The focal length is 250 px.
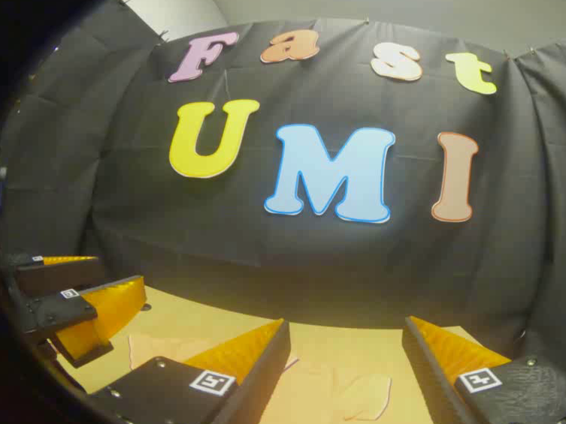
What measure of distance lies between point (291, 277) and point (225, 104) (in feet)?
2.205

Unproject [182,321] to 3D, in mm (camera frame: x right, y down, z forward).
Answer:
(-296, 323, 548)

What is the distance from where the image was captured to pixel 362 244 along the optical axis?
61.5 centimetres

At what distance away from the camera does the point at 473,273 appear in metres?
0.531

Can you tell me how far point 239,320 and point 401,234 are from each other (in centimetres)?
53.1

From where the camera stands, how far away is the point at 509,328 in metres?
0.438

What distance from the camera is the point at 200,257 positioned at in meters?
0.707

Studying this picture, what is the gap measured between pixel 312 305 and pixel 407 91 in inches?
32.60

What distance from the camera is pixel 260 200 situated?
684mm

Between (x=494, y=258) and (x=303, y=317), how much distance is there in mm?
626

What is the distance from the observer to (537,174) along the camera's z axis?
1.512 ft

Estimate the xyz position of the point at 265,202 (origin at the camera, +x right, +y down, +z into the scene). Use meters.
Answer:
(-0.050, -0.029, 0.680)

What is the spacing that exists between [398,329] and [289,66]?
1047 millimetres

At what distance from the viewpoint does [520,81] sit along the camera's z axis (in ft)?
1.563

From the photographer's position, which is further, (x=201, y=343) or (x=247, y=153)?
(x=247, y=153)

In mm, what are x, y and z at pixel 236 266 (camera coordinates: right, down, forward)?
(-143, 178, 682)

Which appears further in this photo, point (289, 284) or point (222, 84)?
point (222, 84)

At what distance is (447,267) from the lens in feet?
1.822

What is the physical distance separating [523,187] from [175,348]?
1.125 m

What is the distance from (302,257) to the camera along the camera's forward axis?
0.645 metres
